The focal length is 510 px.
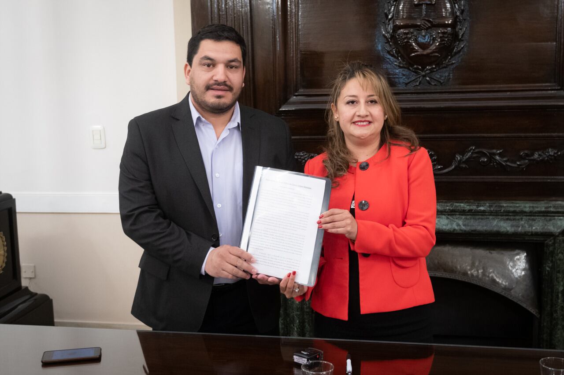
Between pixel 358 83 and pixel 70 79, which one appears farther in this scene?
pixel 70 79

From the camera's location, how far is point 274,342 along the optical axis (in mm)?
1333

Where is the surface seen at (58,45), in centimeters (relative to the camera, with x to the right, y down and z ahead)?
(-126, -81, 289)

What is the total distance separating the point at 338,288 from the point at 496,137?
1.31 metres

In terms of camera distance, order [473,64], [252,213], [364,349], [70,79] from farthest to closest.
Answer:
[70,79] → [473,64] → [252,213] → [364,349]

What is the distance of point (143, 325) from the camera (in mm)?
3148

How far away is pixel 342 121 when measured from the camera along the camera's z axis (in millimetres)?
1667

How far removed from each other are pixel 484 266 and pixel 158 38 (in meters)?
2.06

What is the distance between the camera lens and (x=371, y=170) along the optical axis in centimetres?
166

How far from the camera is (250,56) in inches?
100

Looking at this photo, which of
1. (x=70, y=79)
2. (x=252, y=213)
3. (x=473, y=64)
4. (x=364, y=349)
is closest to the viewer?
(x=364, y=349)

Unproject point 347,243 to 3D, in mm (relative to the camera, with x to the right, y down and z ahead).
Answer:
(214, 181, 1658)

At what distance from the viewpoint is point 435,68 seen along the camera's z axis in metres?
2.46

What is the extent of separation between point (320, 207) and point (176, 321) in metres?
0.66

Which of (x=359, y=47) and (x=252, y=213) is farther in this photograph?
(x=359, y=47)

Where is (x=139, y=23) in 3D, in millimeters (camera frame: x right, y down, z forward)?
(-771, -891, 2773)

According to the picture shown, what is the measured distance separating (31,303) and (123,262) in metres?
0.53

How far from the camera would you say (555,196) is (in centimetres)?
246

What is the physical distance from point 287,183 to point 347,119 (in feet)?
0.98

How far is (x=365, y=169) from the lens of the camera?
1.67 meters

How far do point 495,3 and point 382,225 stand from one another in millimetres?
1449

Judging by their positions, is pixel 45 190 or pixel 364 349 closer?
pixel 364 349

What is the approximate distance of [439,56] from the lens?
243cm
